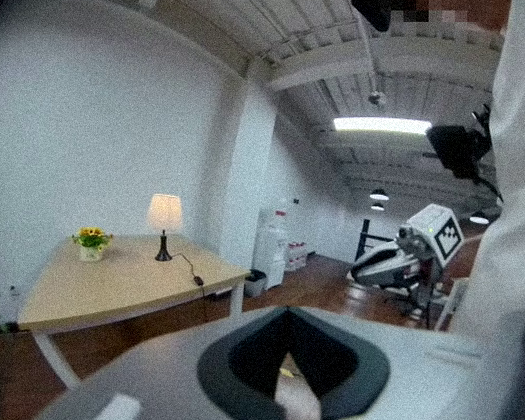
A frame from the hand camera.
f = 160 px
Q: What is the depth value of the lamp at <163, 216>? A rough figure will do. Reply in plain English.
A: The lamp at <163, 216> appears at a camera distance of 0.7 m.
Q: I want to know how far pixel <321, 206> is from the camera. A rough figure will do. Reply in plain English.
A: From the lens, pixel <321, 206> is about 4.2 m away.
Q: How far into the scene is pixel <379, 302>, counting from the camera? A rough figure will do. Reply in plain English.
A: The depth of pixel <379, 302> is 1.7 m.
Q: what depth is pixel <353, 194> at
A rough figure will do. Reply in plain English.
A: Pixel <353, 194> lies at roughly 5.1 m from the camera.
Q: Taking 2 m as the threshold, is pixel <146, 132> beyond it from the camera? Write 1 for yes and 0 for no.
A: 0
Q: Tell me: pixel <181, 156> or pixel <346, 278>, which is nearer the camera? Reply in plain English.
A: Depth-wise, of pixel <181, 156> and pixel <346, 278>, the nearer is pixel <181, 156>.
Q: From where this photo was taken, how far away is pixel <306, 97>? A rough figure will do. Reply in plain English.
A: Along the camera's viewing axis, pixel <306, 97> is 2.3 m out.
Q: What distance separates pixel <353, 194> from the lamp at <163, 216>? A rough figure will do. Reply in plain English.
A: The lamp at <163, 216> lies at a distance from pixel <353, 194> of about 5.8 m.
